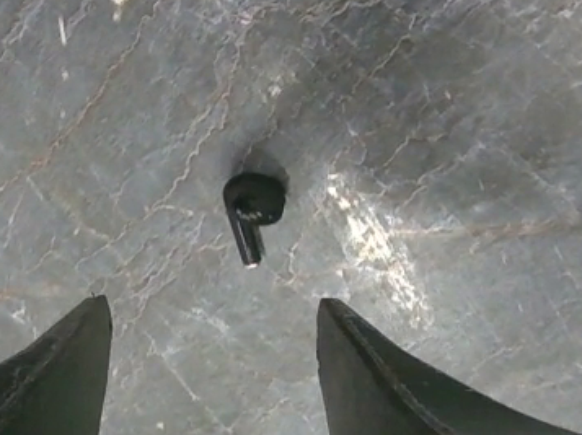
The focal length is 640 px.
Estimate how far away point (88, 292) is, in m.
0.228
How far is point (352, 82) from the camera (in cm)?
16.8
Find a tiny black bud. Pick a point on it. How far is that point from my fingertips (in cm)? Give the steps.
Where the fingertips would meet: at (213, 310), depth ≈ 14.9 cm
Tiny black bud: at (253, 209), depth ≈ 18.0 cm
Forward = object depth - fingertip depth = 18.0 - 14.9 = 3.1 cm
Right of the fingertips ≈ 1.1 cm
Down from the fingertips ≈ -2.4 cm
Distance = sqrt(forward^2 + right^2 + down^2) = sqrt(3.1^2 + 1.1^2 + (-2.4)^2) = 4.1 cm
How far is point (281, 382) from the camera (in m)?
0.216
